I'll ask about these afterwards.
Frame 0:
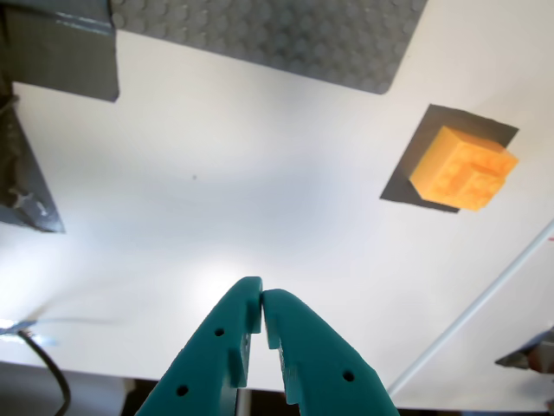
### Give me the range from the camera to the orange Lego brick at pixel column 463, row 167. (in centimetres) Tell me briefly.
Maybe 13.2 cm.

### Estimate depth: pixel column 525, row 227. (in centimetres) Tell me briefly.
Around 17.7 cm.

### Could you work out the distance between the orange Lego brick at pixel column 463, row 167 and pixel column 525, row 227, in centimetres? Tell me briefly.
8.4 cm

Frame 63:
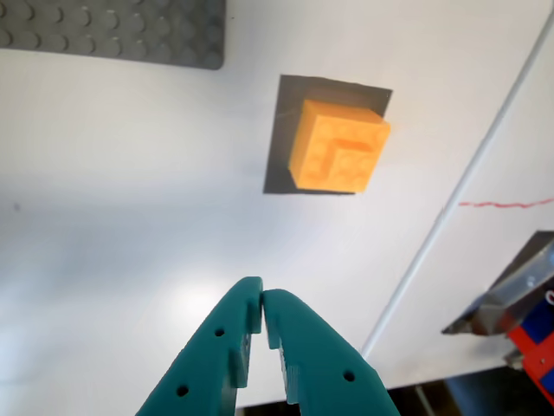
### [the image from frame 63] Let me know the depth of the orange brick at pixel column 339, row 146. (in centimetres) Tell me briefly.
Somewhere near 10.9 cm.

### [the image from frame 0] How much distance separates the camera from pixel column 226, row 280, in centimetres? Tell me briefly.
Close to 20.5 cm.

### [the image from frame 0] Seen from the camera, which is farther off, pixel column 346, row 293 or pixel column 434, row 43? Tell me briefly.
Pixel column 346, row 293 sits farther back.

